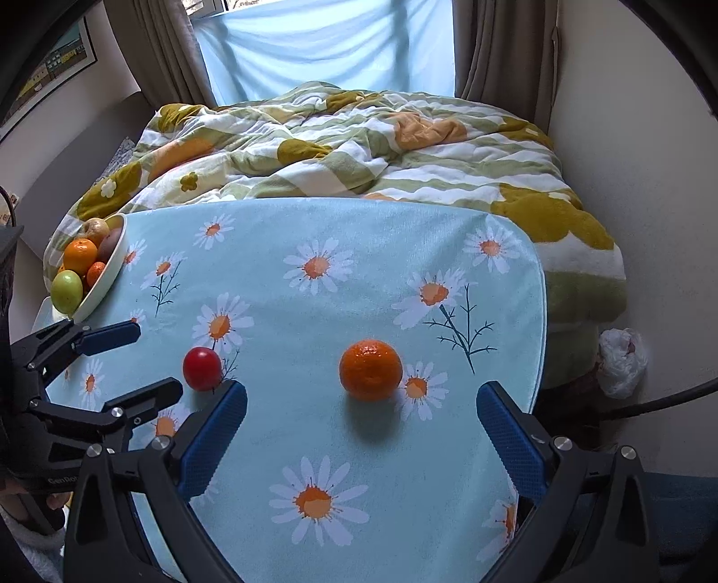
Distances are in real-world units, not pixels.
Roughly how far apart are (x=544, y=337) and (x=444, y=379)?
72 millimetres

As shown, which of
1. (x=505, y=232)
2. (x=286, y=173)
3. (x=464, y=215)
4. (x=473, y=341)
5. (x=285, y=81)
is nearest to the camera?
(x=473, y=341)

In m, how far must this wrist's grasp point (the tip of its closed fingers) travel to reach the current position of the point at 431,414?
0.063

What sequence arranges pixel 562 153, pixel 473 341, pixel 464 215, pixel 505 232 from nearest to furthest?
pixel 473 341
pixel 505 232
pixel 464 215
pixel 562 153

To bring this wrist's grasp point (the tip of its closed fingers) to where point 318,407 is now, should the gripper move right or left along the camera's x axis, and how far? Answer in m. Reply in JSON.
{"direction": "left", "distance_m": 0.028}

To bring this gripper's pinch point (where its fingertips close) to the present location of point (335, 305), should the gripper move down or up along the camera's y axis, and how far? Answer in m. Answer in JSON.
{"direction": "up", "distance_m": 0.037}

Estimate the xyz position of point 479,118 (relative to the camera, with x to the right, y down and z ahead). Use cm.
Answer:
(37.7, -58.9, 65.4)

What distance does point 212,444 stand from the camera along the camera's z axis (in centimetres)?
7.6

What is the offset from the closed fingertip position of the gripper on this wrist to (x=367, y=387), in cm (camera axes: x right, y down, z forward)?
(0.3, 0.9, 2.1)

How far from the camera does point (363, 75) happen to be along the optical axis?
1.001 metres

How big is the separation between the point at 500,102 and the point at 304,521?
55.71 inches

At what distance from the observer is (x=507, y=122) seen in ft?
2.190

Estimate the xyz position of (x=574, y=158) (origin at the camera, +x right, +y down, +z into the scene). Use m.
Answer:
(0.737, -0.511, 0.624)

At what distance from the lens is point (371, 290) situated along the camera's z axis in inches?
8.33

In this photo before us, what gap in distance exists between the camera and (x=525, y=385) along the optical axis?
133 millimetres

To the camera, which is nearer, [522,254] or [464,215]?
[522,254]

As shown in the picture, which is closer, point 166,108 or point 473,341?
point 473,341

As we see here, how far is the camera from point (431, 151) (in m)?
0.628

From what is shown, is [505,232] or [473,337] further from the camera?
[505,232]

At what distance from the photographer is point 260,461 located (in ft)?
0.508

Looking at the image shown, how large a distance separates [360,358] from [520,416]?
93 millimetres

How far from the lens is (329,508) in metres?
0.137

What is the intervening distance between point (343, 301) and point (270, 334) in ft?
0.203

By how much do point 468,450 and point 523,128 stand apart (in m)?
0.981

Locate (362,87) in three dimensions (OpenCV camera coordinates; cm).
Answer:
(1.3, -109.6, 105.8)

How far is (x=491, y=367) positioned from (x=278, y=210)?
0.252m

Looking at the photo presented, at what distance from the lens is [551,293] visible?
31.8cm
